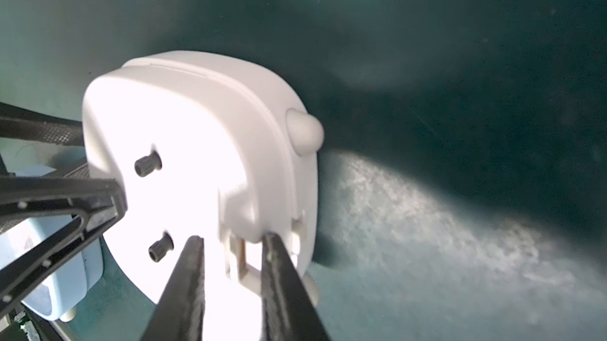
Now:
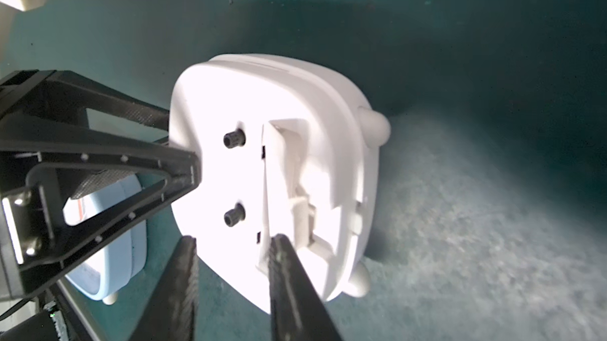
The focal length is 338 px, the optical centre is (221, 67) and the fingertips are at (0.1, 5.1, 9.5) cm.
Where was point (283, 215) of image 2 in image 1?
[211, 244]
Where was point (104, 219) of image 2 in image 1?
[12, 274]
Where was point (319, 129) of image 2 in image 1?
[236, 150]
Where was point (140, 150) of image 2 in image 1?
[41, 190]
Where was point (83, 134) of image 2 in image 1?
out of view
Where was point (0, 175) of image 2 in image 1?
out of view
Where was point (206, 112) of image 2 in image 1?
[119, 132]
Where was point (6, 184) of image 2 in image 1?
out of view
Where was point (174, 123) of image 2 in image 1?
[90, 144]
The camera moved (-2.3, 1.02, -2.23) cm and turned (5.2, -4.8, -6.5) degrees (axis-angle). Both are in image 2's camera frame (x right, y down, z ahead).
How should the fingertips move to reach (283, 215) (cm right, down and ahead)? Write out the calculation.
Same point in image 1: (211, 244)
Lens distortion: small
Without the rotation = (211, 244) rotated by (-5.2, 4.8, 6.5) degrees = (217, 284)
Parallax in y = 284 - 215 = 69 px
Pixels from centre = 284 - 67 = 217 px
Depth = (focal length · move down - pixels from centre · move ahead) / parallax = (338 · 1.02 - 217 · (-2.23)) / 69 = (344.76 - (-483.91)) / 69 = 828.67 / 69 = 12.0 cm
Right of the camera ≈ 2.2 cm
Down from the camera ≈ 4.9 cm
From the fingertips = (right, down, depth) - fingertips = (2.2, 4.9, 12.0) - (0.1, 5.1, 9.5) = (2.1, -0.2, 2.5) cm
Between the fingers? no
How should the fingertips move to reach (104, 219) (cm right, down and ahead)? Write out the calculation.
Same point in image 1: (12, 274)
Lens distortion: small
Without the rotation = (12, 274) rotated by (-5.2, 4.8, 6.5) degrees = (15, 282)
Parallax in x = 15 - 104 = -89 px
Pixels from centre = 15 - 221 = -206 px
Depth = (focal length · move right - pixels from centre · move ahead) / parallax = (338 · (-2.3) - (-206) · (-2.23)) / (-89) = (-777.4 - 459.38) / (-89) = -1236.78 / (-89) = 13.9 cm
Right of the camera ≈ -4.8 cm
Down from the camera ≈ 5.9 cm
From the fingertips = (right, down, depth) - fingertips = (-4.8, 5.9, 13.9) - (0.1, 5.1, 9.5) = (-4.9, 0.8, 4.4) cm
Between the fingers? no
